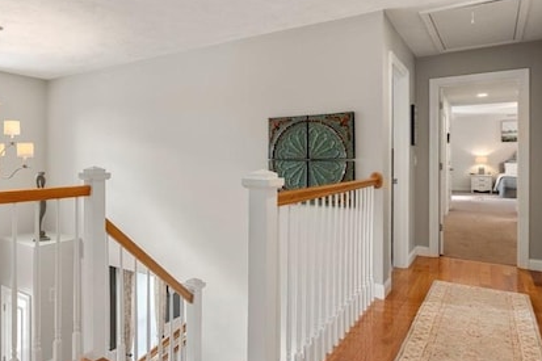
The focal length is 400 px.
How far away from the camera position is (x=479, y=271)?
4.35 metres

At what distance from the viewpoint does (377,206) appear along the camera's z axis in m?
3.43

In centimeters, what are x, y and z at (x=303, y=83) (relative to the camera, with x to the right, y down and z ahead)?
(29, -93, 379)

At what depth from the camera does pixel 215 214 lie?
14.5 ft

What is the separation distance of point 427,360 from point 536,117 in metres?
3.17

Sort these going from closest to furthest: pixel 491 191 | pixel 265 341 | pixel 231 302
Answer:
pixel 265 341 < pixel 231 302 < pixel 491 191

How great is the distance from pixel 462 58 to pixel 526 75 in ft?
2.07

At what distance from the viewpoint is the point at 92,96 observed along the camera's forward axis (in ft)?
17.7

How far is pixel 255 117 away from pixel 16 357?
2.93 metres

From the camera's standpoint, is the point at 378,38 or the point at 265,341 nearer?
the point at 265,341

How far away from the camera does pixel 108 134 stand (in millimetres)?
5258

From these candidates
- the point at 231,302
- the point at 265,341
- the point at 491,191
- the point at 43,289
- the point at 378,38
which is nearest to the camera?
the point at 265,341

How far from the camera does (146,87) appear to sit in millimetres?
4892

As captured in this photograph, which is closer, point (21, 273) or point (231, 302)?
point (231, 302)

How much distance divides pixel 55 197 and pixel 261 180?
3.53 feet

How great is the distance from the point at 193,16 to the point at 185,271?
2.80 metres

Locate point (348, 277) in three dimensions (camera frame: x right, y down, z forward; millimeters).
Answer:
(492, 633, 2763)

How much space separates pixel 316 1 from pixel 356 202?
162 cm

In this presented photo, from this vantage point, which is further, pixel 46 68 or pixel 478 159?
pixel 478 159

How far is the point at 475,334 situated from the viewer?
9.32 ft

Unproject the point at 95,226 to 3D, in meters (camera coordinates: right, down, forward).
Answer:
(-1.00, 0.26, 2.15)

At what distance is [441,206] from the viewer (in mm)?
4940

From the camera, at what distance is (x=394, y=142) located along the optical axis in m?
4.45
